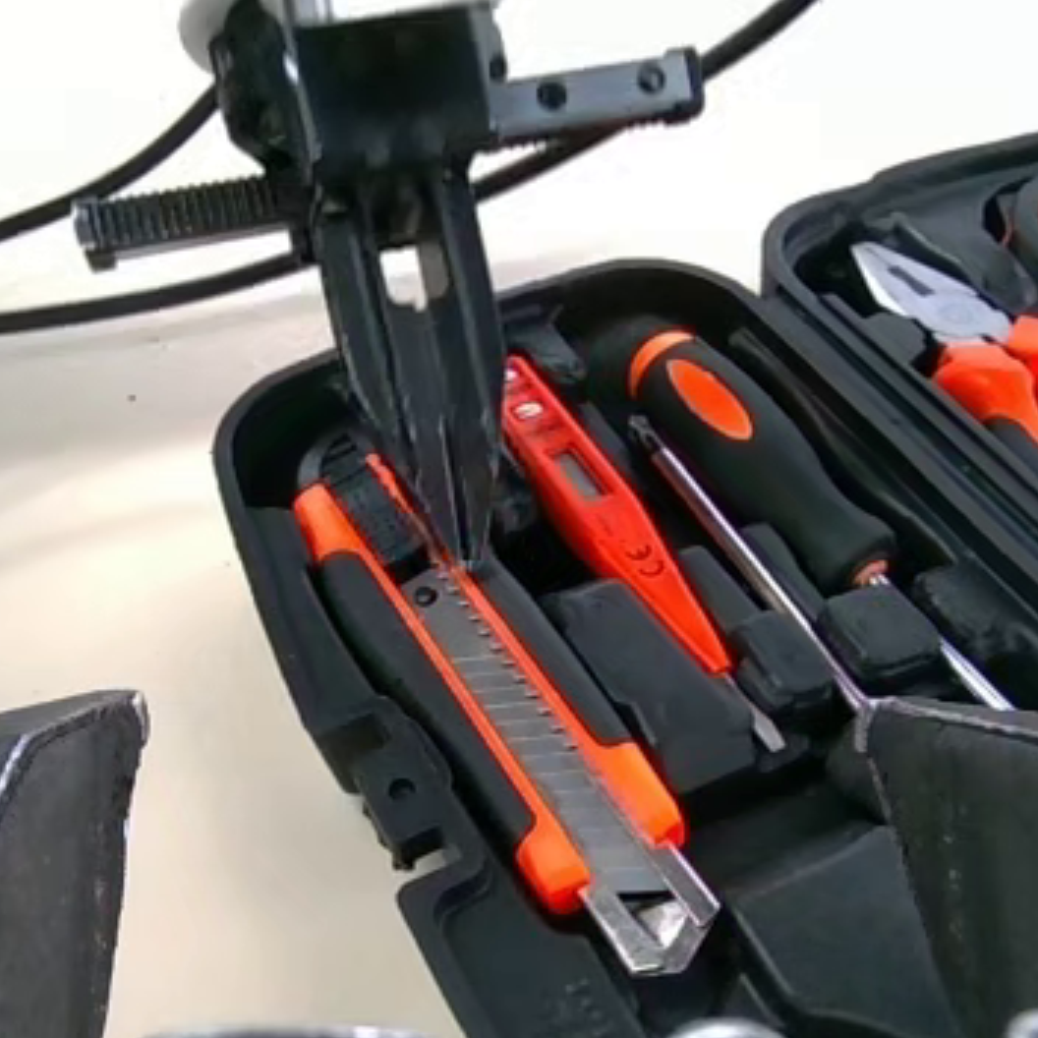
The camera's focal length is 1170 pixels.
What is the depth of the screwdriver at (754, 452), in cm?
26.5
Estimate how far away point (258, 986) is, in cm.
21.6
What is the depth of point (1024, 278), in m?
0.29
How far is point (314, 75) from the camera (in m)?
0.20
